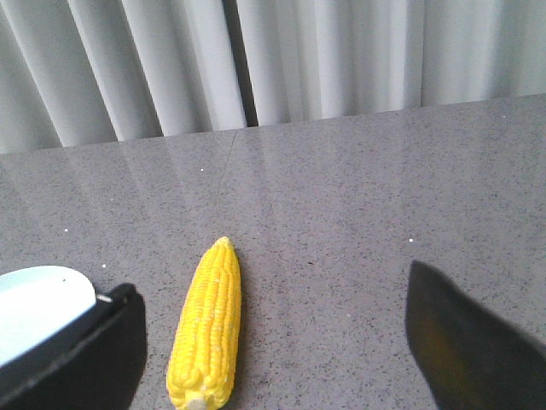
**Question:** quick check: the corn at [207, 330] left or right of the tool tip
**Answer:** Left.

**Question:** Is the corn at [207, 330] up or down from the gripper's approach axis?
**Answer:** Down.

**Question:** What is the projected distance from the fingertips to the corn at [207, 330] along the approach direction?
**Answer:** About 16 centimetres.

